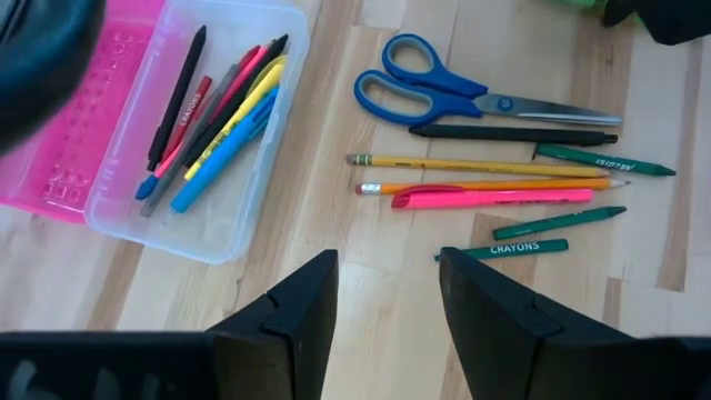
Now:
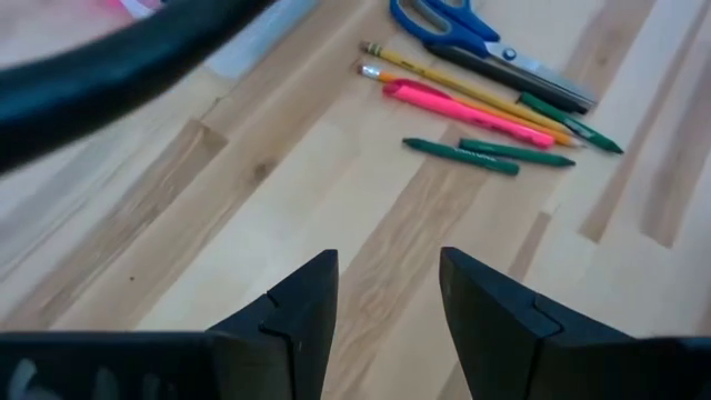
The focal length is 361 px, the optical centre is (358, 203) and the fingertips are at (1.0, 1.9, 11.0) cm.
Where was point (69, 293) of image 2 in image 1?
out of view
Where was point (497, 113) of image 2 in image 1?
[519, 186]
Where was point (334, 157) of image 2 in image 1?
[375, 300]
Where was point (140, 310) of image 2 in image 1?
out of view
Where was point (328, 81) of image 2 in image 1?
[333, 216]
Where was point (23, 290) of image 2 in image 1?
out of view
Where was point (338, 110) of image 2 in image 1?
[356, 244]
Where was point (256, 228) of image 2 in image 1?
out of view
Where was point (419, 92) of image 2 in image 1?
[429, 196]
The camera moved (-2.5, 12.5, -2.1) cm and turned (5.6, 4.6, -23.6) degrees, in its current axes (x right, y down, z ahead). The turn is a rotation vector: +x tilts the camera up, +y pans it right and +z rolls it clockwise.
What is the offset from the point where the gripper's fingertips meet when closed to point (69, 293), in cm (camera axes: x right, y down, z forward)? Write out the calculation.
Same point in image 1: out of view, so can't triangulate
Estimated depth ~ 23.5 cm
Right of the camera ~ -19.1 cm
Down from the camera ~ 6.0 cm
Offset = (right, down, depth) - fingertips = (-19.1, 6.0, 23.5) - (1.0, 1.9, 11.0) = (-20.1, 4.1, 12.5) cm
Is that point where the fingertips would close? no
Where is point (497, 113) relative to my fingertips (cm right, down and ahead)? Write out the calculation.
Same point in image 1: (519, 186)
Lens distortion: small
Without the rotation = (519, 186) rotated by (-5.6, -4.6, 23.6) degrees = (474, 279)
Disparity in y = 279 - 113 = 166 px
Pixels from centre = 279 - 203 = 76 px
Depth = (focal length * move down - pixels from centre * move ahead) / disparity = (361 * 12.5 - 76 * (-2.1)) / 166 = (4512.5 - (-159.6)) / 166 = 4672.1 / 166 = 28.1 cm
Right of the camera = (x - centre x) * depth / focal length = (497 - 358) * 28.1 / 361 = 10.8 cm
Down from the camera = (y - centre y) * depth / focal length = (113 - 203) * 28.1 / 361 = -7.0 cm
Offset = (right, down, depth) - fingertips = (10.8, -7.0, 28.1) - (1.0, 1.9, 11.0) = (9.8, -8.9, 17.1) cm
Is that point where the fingertips would close? no
